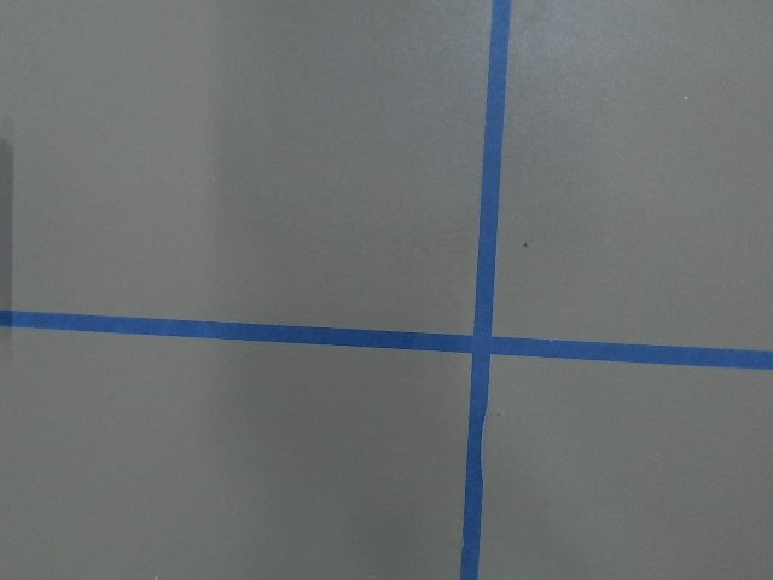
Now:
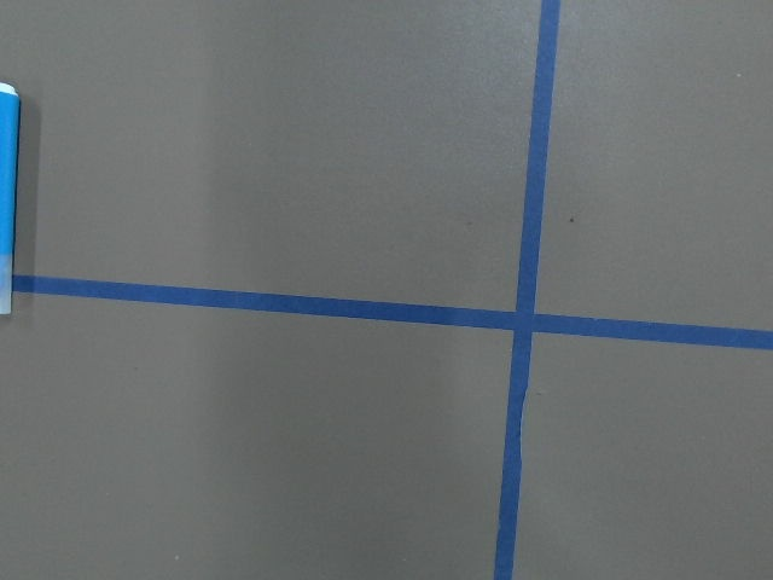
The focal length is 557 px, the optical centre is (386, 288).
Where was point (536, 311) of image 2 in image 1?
[493, 334]
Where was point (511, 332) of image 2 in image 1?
[470, 355]
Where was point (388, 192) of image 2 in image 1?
[347, 222]
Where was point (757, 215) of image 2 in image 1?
[707, 235]
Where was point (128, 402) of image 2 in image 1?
[106, 430]
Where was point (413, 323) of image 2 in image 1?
[375, 348]
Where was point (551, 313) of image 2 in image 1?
[507, 336]
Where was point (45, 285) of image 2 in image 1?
[23, 320]
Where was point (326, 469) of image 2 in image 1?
[296, 491]
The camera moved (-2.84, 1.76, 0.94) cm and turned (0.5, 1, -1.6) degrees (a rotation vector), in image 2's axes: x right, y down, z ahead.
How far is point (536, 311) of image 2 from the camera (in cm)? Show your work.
In image 1: (493, 334)
Lens distortion: small
Without the rotation = (493, 334) rotated by (-0.5, -1, 1.6) degrees = (482, 342)
Parallax in x = 482 - 536 = -54 px
Pixels from centre = 482 - 386 = 96 px
Depth = (focal length * move right - pixels from centre * move ahead) / parallax = (557 * (-2.84) - 96 * 0.94) / (-54) = (-1581.88 - 90.24) / (-54) = -1672.12 / (-54) = 31.0 cm
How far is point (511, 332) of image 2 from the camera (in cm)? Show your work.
In image 1: (470, 355)
Lens distortion: small
Without the rotation = (470, 355) rotated by (-0.5, -1, 1.6) degrees = (458, 362)
Parallax in x = 458 - 511 = -53 px
Pixels from centre = 458 - 386 = 72 px
Depth = (focal length * move right - pixels from centre * move ahead) / parallax = (557 * (-2.84) - 72 * 0.94) / (-53) = (-1581.88 - 67.68) / (-53) = -1649.56 / (-53) = 31.1 cm
